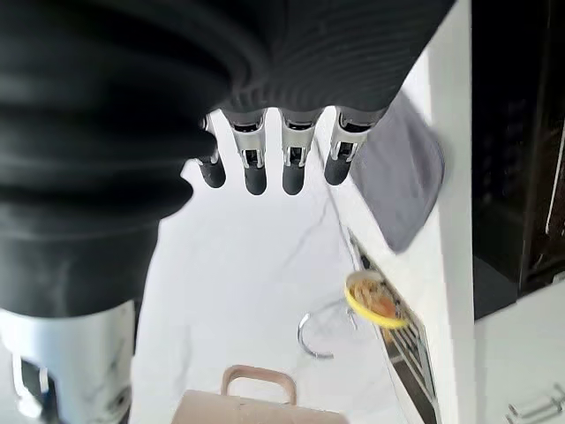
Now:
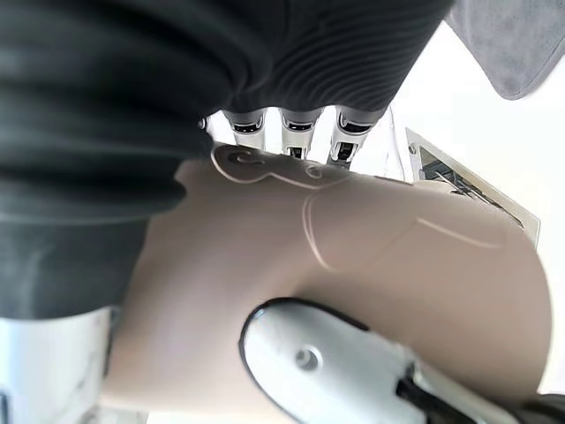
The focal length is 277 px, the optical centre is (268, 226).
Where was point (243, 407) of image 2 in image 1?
out of view
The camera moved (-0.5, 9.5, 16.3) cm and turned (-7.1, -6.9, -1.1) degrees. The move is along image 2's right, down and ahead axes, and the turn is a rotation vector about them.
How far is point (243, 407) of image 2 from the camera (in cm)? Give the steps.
Same point in image 1: out of view, so can't triangulate
Estimated depth ≈ 8.2 cm
